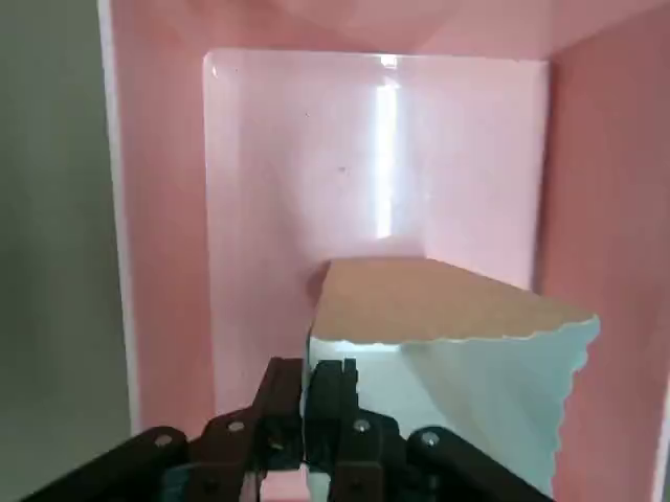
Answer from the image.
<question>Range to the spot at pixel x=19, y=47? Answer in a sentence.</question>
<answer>The distance between the camera and the spot at pixel x=19, y=47 comes out to 23 cm.</answer>
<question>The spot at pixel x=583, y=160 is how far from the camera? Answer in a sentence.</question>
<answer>The range from the camera to the spot at pixel x=583, y=160 is 23 cm.</answer>
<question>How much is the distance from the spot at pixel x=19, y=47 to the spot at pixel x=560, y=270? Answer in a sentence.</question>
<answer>Between the spot at pixel x=19, y=47 and the spot at pixel x=560, y=270, the distance is 34 cm.</answer>
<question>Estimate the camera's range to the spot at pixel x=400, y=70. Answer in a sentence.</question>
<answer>The spot at pixel x=400, y=70 sits 25 cm from the camera.</answer>
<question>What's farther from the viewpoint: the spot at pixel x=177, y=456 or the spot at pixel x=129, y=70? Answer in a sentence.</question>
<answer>Of the pair the spot at pixel x=177, y=456 and the spot at pixel x=129, y=70, the one farther out is the spot at pixel x=129, y=70.</answer>
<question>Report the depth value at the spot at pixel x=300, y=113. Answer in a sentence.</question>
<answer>The distance between the lens and the spot at pixel x=300, y=113 is 25 cm.</answer>
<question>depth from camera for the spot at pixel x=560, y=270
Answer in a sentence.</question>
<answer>The depth at the spot at pixel x=560, y=270 is 25 cm.</answer>
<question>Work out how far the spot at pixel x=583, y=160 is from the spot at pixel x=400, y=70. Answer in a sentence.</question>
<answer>The real-world distance between the spot at pixel x=583, y=160 and the spot at pixel x=400, y=70 is approximately 12 cm.</answer>
